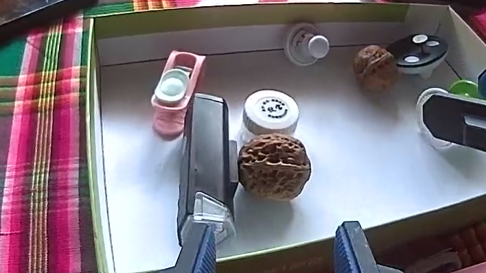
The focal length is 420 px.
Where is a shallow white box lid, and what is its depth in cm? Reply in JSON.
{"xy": [136, 251], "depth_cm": 16.2}
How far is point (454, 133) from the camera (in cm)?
15.3
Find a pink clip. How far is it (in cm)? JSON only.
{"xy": [178, 90], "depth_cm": 19.6}
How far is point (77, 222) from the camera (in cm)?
16.7
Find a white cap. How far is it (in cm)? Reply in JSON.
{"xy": [270, 114], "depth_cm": 20.1}
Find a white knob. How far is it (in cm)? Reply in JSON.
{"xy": [314, 46], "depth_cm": 23.5}
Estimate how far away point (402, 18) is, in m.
0.28
